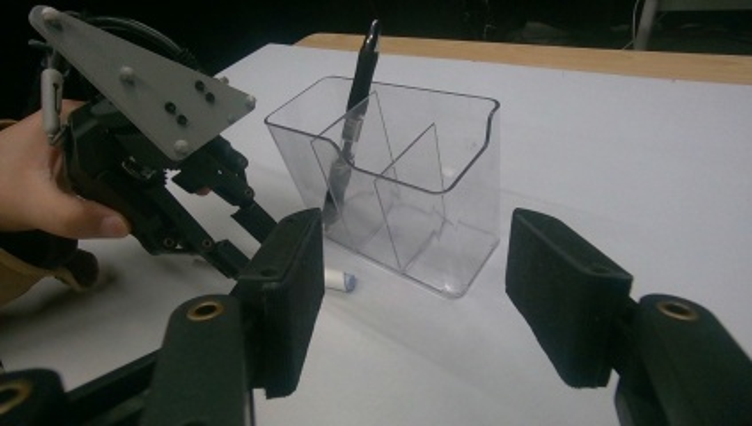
the organizer est. width ... 13.2 cm
measured distance the organizer at column 403, row 190 to the pen at column 341, row 171 ... 4.3 cm
